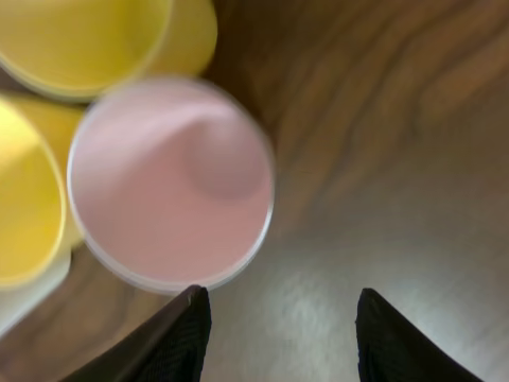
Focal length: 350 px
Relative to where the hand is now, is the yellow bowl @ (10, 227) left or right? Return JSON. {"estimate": "left"}
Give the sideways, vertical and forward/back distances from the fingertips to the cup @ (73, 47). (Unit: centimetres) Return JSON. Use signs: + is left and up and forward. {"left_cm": 8.7, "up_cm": 6.6, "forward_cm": 8.3}
